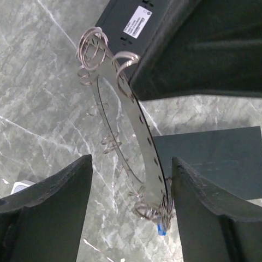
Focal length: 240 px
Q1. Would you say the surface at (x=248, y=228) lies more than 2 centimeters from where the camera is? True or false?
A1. True

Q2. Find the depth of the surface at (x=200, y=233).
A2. The camera is 7 centimeters from the surface at (x=200, y=233).

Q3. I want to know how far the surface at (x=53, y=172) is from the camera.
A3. The camera is 34 centimeters from the surface at (x=53, y=172).

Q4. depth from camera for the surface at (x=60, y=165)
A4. Somewhere near 34 centimeters.

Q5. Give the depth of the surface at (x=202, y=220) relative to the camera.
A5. 7 centimeters or so.

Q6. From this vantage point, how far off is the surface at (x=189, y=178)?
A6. I'd say 10 centimeters.

